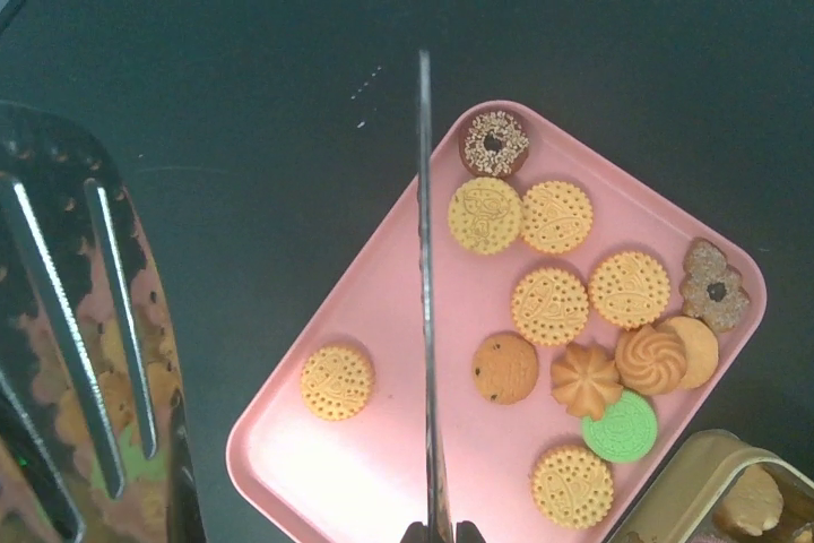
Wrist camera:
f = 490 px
**Question:** Is the orange cookie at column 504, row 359 under 20mm across?
(A) No
(B) Yes
**Answer:** A

**Question:** Tell me if the orange cookie is up or down from the pink tray at column 331, row 475 in this photo.
(A) up
(B) down
**Answer:** A

**Question:** Keeping the pink tray at column 331, row 475 where it is, which way must the gold tin at column 670, row 515 be moved to reach it, right or left?
(A) left
(B) right
**Answer:** A

**Question:** To reach the orange cookie, which way would the gold tin at column 670, row 515 need to slide across the image, right or left?
(A) left
(B) right
**Answer:** A

**Question:** With the orange cookie as the reference, is the gold tin at column 670, row 515 down or up on screen?
(A) down
(B) up
**Answer:** A

